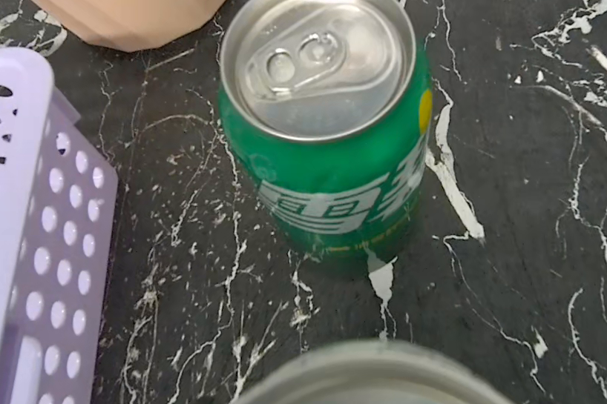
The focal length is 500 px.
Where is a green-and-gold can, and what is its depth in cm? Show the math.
Location: (324, 98)
Endpoints: (220, 116), (430, 116)
Size in pixels = 430 - 220 = 210 px
Physical size ≈ 5.9 cm
Distance = focal length * physical size / size in pixels = 500 * 5.9 / 210 = 14.0 cm
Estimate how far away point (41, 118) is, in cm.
17.2
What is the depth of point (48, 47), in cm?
29.3
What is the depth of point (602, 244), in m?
0.23
